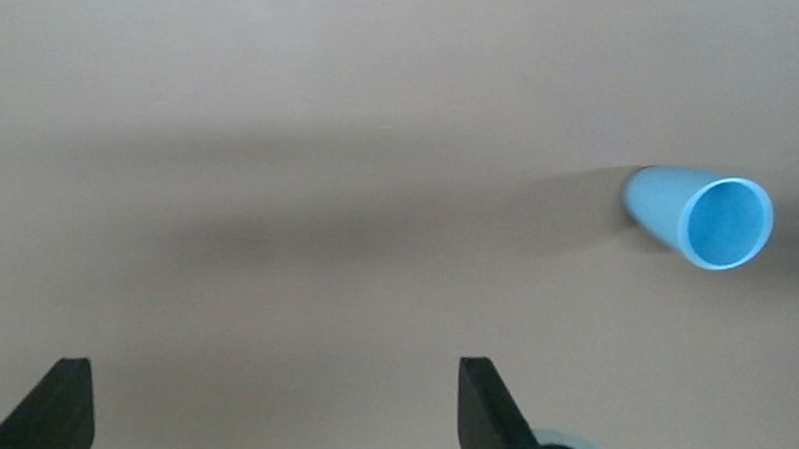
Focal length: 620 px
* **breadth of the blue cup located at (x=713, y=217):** 7.3cm
